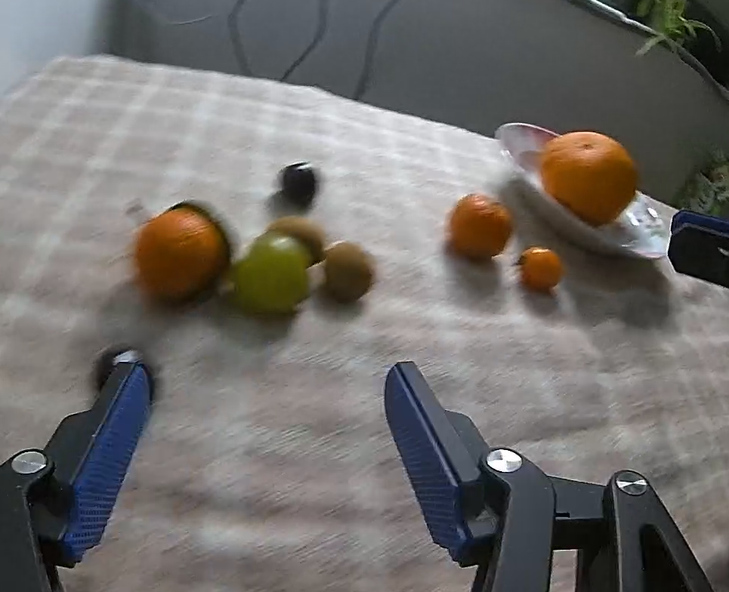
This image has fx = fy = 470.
Tell me: the spot at [447, 270] or the spot at [529, 103], which is nearer the camera? Answer in a sentence.
The spot at [447, 270] is closer to the camera.

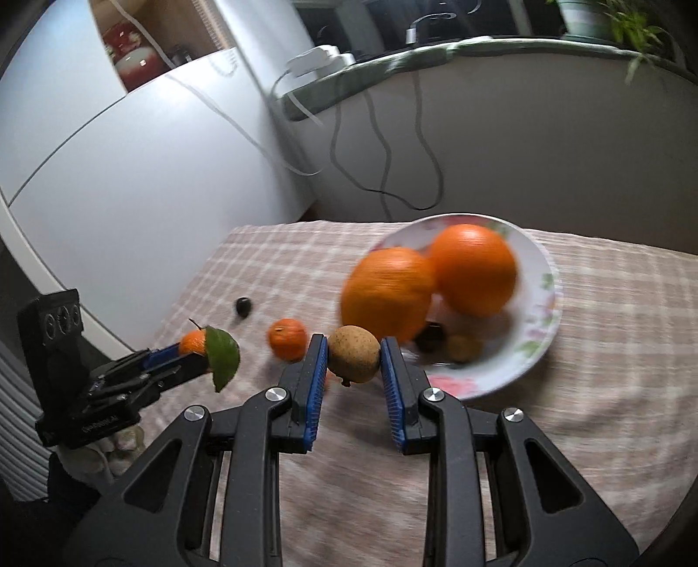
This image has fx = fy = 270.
Tell me: the spot at [184, 385] or the spot at [426, 328], which is nearer the camera? Answer in a sentence.
The spot at [426, 328] is closer to the camera.

